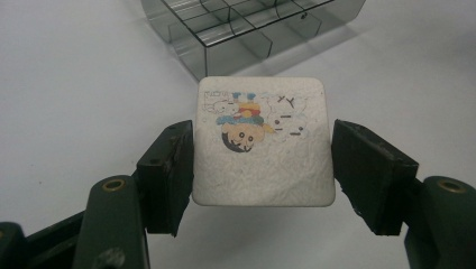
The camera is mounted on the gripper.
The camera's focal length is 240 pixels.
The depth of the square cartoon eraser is 9 centimeters.
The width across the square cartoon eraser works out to 5 centimeters.
